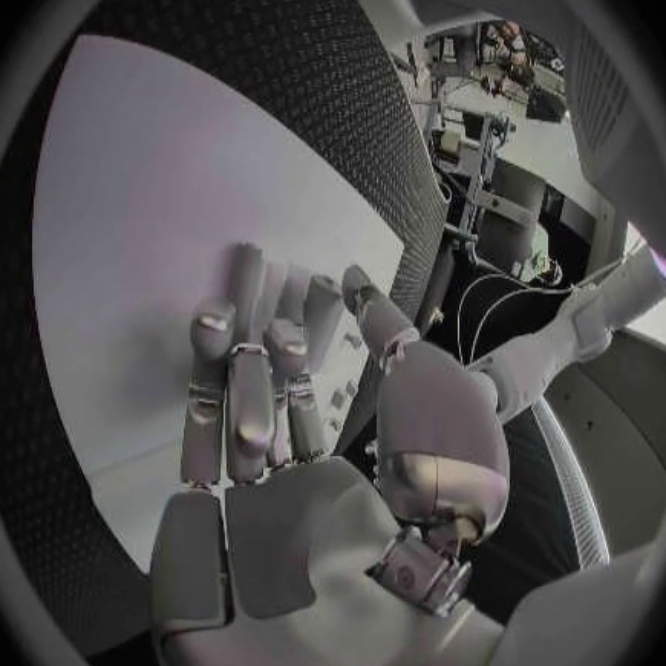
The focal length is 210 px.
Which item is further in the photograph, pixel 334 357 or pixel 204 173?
pixel 334 357

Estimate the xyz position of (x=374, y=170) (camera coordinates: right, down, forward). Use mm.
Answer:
(44, -138, 192)

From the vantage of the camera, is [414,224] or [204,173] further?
[414,224]

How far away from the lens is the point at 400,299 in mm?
442

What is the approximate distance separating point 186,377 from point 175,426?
0.031m

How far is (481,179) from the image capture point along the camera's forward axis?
90.1cm

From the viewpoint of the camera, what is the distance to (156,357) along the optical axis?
0.087m

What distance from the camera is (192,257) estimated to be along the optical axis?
0.088m

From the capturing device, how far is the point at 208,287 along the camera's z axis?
10.2cm

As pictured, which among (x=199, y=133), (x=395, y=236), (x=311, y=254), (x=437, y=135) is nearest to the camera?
(x=199, y=133)

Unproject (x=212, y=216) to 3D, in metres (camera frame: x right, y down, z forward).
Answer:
(-0.062, -0.048, 0.089)

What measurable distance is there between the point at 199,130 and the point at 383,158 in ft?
0.639

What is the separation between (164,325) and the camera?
87mm

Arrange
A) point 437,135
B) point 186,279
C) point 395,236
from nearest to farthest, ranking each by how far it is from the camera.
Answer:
point 186,279
point 395,236
point 437,135

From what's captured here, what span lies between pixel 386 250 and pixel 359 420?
16.59 inches

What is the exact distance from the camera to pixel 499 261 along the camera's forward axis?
3.123 feet

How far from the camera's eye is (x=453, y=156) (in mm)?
972

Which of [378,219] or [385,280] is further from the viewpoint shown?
[385,280]

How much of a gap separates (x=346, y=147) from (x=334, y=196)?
3.8 cm

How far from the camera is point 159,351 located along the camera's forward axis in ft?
0.288

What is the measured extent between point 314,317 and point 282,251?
0.043 m

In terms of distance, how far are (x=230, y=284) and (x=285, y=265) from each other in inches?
1.69

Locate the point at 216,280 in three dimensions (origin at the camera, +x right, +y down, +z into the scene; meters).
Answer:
(-0.066, -0.024, 0.105)
